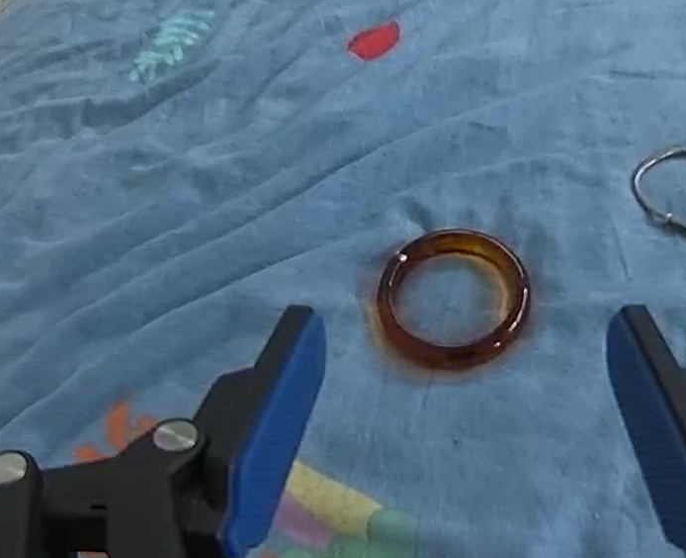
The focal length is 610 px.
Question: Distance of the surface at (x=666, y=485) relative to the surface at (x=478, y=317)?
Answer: around 0.213 m

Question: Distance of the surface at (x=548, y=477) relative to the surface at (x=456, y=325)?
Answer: around 0.086 m

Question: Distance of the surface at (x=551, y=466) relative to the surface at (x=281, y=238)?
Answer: around 0.183 m

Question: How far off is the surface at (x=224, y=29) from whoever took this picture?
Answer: around 0.476 m

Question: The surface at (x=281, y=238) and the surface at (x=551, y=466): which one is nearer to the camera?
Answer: the surface at (x=551, y=466)

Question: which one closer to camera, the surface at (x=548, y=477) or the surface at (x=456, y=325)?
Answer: the surface at (x=548, y=477)

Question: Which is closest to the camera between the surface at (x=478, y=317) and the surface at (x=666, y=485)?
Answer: the surface at (x=666, y=485)

